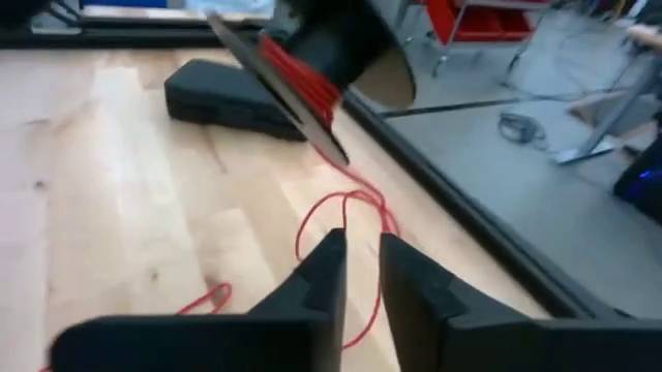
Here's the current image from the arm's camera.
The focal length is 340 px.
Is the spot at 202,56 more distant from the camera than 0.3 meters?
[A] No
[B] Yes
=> B
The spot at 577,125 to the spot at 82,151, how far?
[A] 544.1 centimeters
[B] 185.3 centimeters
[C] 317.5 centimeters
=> C
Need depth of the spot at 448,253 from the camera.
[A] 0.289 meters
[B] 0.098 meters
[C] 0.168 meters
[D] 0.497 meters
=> A
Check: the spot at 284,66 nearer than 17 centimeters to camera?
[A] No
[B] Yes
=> B
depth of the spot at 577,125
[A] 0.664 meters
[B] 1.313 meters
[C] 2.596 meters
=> C
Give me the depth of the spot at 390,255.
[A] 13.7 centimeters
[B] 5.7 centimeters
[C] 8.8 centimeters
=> C
